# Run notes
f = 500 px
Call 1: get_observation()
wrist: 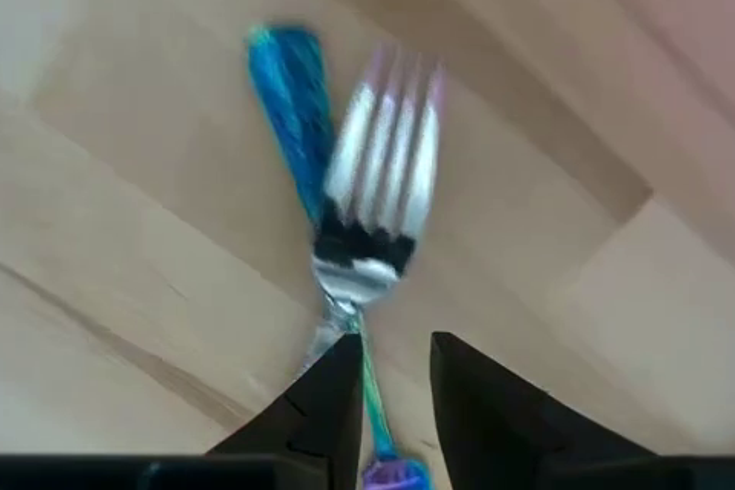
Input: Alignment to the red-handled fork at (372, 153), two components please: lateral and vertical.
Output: Left: 0.2 inches, then up: 1.5 inches
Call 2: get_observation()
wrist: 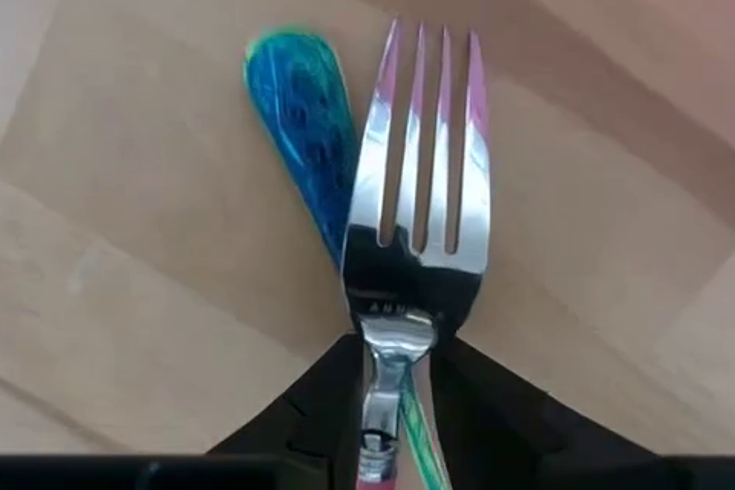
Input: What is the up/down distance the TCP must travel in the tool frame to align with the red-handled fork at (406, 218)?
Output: Up: 1.2 inches
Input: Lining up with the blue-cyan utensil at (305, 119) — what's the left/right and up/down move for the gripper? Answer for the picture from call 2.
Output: Left: 0.8 inches, then up: 1.9 inches
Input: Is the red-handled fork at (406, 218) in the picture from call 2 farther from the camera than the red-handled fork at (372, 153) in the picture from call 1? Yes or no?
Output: No
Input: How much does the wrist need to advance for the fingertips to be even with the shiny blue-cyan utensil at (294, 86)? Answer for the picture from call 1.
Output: 1.5 inches
